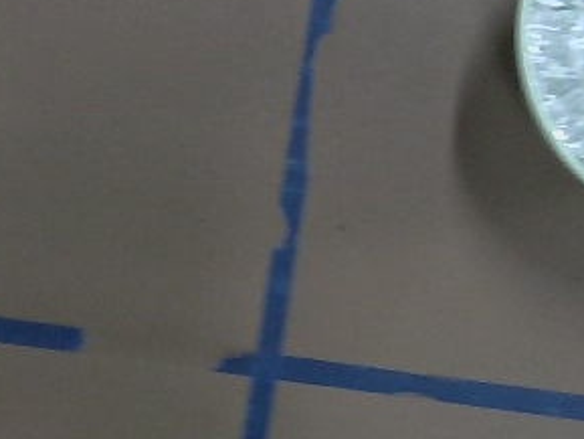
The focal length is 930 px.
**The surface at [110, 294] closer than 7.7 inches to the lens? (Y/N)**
N

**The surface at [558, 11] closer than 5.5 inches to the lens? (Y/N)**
N

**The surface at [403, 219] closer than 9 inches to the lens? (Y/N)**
N

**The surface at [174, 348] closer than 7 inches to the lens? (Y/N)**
N

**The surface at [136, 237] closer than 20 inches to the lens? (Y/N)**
Y

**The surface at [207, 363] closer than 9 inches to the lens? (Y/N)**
N

